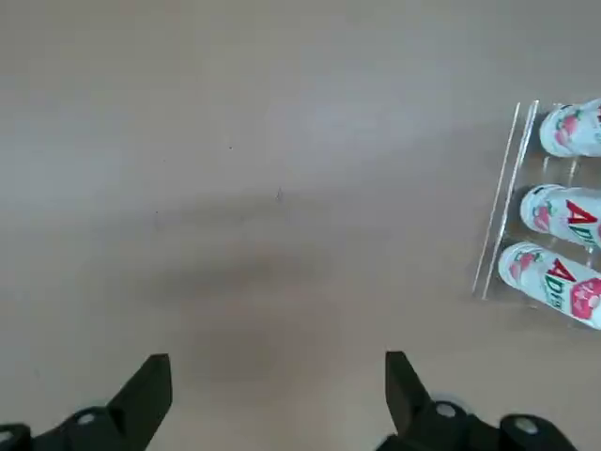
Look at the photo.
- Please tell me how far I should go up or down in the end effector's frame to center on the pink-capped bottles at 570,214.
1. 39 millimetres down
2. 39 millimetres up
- 2. 39 millimetres up
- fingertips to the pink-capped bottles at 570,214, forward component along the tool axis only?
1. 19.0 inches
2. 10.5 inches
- 2. 10.5 inches
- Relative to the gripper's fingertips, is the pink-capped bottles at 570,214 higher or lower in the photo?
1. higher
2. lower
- 1. higher
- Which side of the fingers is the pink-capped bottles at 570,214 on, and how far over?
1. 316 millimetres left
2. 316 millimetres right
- 2. 316 millimetres right
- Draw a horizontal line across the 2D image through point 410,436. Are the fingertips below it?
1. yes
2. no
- 2. no
